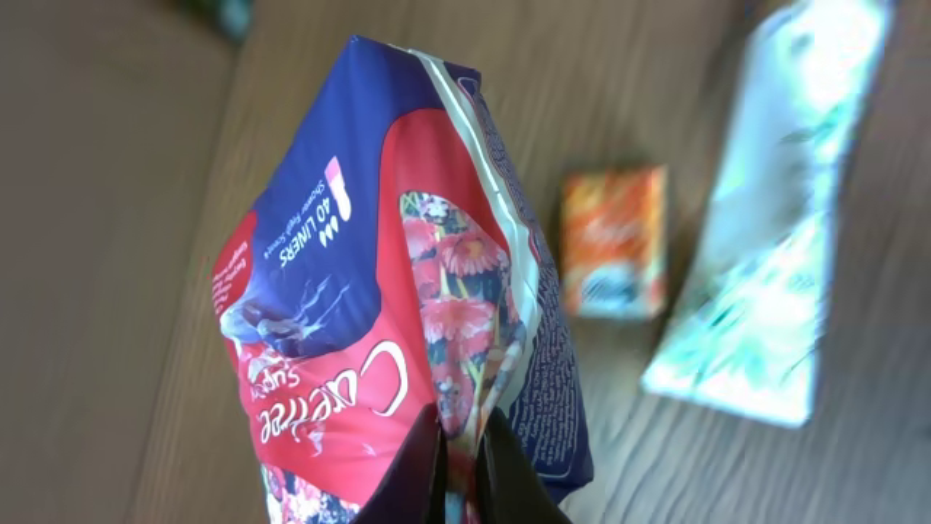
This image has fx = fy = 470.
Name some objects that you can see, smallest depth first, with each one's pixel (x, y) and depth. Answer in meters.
- white and teal packet: [742, 335]; 0.217 m
- small orange packet: [613, 223]; 0.244 m

